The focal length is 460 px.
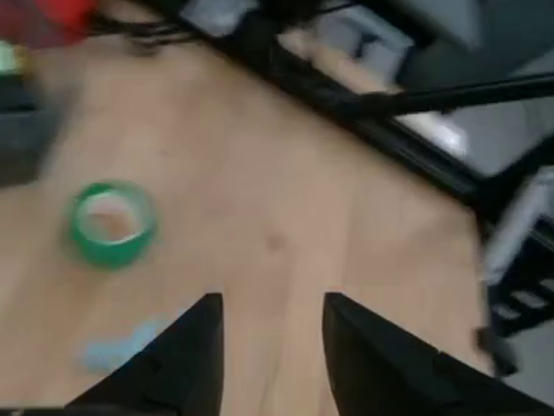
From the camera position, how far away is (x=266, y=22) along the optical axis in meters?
0.536

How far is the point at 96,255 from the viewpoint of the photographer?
30.7 centimetres

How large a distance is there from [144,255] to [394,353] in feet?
0.954

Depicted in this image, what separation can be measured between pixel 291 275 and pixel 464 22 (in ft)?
2.174

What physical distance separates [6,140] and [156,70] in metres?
0.223

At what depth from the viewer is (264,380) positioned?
1.092 feet

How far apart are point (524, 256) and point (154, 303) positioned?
0.536 m

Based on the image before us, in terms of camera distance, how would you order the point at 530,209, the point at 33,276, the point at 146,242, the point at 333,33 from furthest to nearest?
the point at 333,33 > the point at 530,209 > the point at 146,242 > the point at 33,276

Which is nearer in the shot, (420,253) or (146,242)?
(146,242)

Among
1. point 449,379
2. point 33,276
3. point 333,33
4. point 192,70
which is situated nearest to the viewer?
point 449,379

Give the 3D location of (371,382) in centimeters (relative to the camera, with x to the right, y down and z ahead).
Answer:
(1.6, 2.9, 7.8)

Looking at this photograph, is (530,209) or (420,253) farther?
(530,209)

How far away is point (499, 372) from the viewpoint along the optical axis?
476 millimetres

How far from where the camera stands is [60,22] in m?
0.399

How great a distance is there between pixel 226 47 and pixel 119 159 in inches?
8.88

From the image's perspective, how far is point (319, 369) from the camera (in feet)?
1.194

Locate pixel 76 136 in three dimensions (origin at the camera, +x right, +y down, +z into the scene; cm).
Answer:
(-16.7, -5.9, 37.0)

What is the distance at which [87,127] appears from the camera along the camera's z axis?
1.251 ft

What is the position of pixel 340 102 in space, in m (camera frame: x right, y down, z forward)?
(0.073, -0.124, 0.563)

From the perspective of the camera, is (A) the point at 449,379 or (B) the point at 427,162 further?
(B) the point at 427,162

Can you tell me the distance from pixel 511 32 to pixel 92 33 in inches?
39.60

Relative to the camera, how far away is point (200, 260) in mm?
364

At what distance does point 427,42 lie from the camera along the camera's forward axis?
2.709ft
